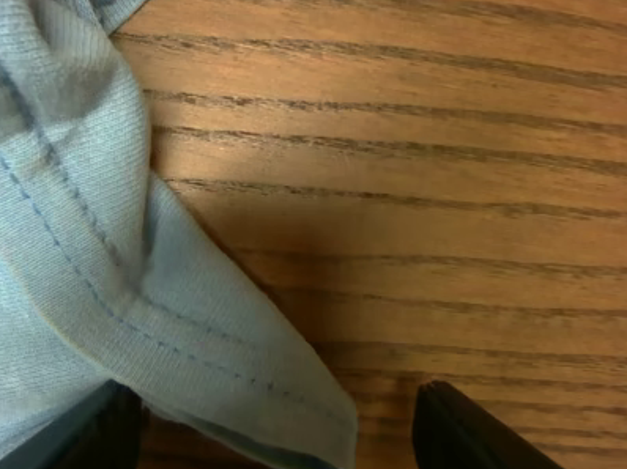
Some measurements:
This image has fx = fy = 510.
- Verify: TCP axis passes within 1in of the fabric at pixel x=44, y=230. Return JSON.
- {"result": false}
